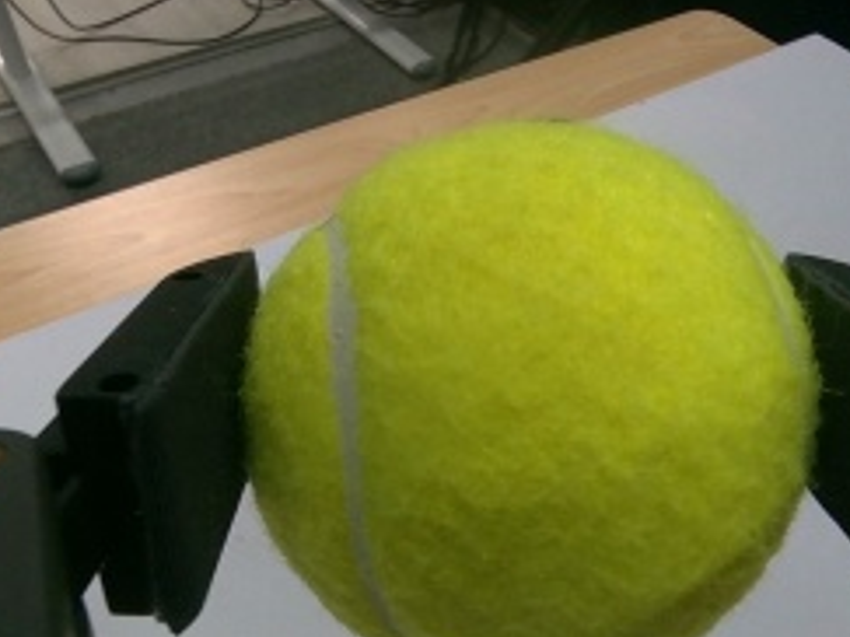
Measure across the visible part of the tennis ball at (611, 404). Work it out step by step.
Actual size ≈ 6.9 cm
Endpoints: (246, 404), (813, 404)
Apparent size = 813 - 246 = 567 px
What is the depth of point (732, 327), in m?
0.08
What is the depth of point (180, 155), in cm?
152.3
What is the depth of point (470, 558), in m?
0.08
